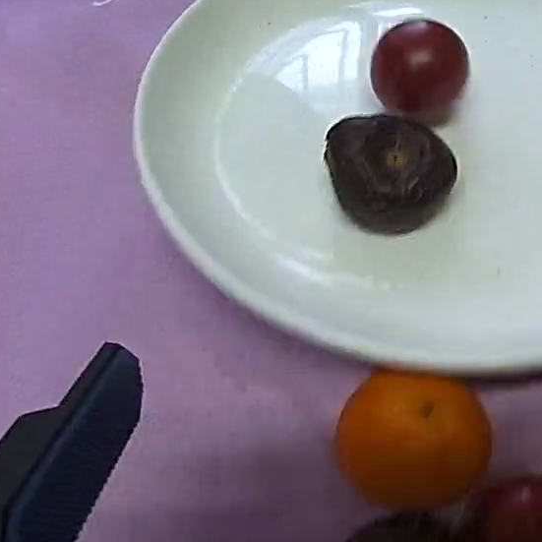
Q: Which has more distance from the camera: the dark fruit at x=390, y=166 or the small orange at x=411, y=442?
A: the dark fruit
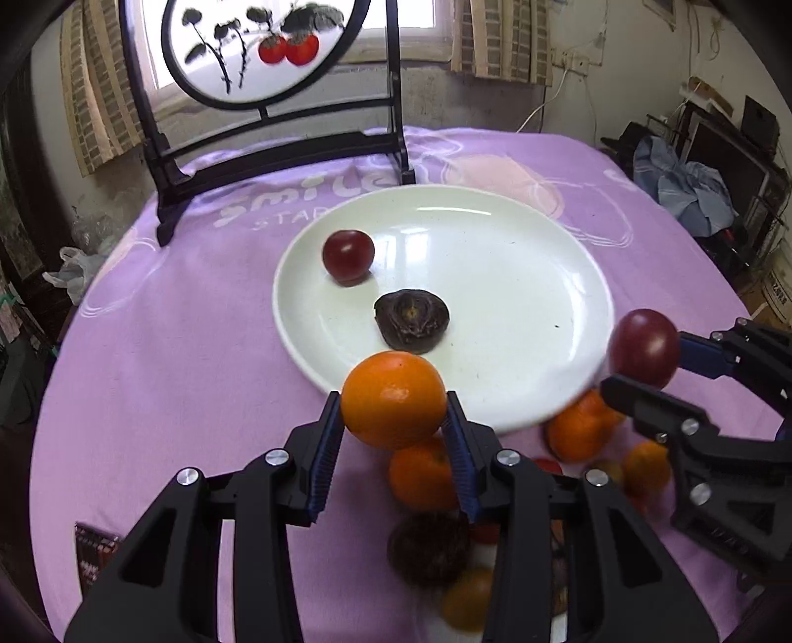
Q: Which has more distance from the camera: the white plate at x=526, y=298 or the small orange at x=394, y=393?
A: the white plate
